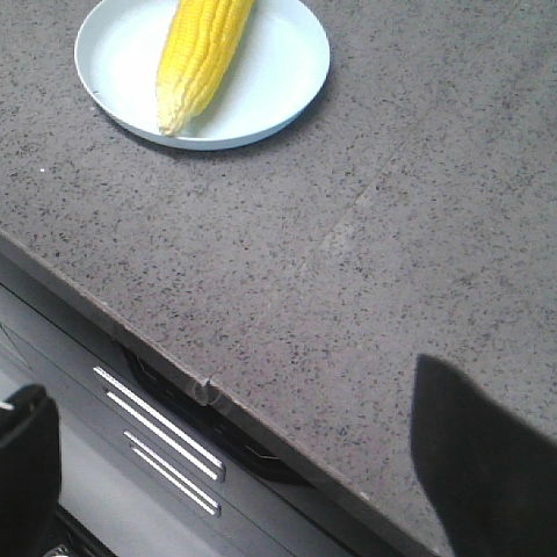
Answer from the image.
What is the forward (approach-axis) distance from the jaw tips to the corn, in inches? -> approximately 12.0 inches
Work out how far left or right the corn is from the claw. In inches, please. -> 1.0 inches left
Aligning with the plate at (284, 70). Lateral correction? Vertical correction, in inches? -> 1.4 inches right; 2.2 inches up
How far does the TCP still need to travel forward to reach the level of the plate, in inches? -> approximately 14.1 inches
Robot, how far up or down in your own frame do you need to shift to line up with the corn, in inches? -> 2.7 inches up
